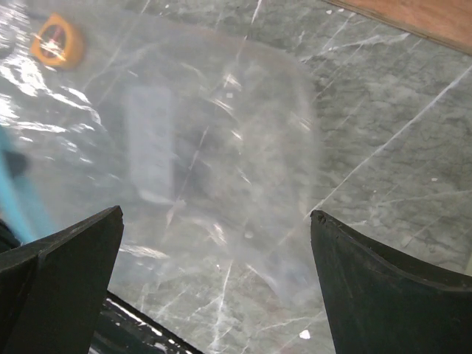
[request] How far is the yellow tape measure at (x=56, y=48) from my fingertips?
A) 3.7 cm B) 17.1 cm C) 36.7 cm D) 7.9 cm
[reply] C
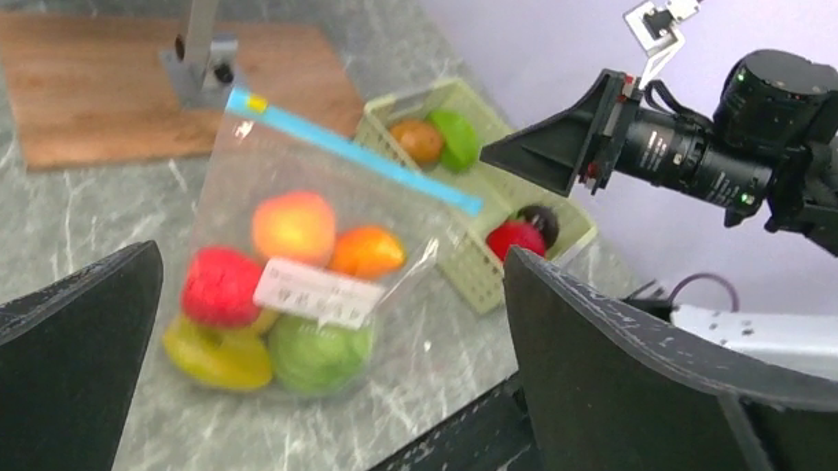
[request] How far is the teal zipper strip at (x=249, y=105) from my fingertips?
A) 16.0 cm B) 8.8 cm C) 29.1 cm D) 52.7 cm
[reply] C
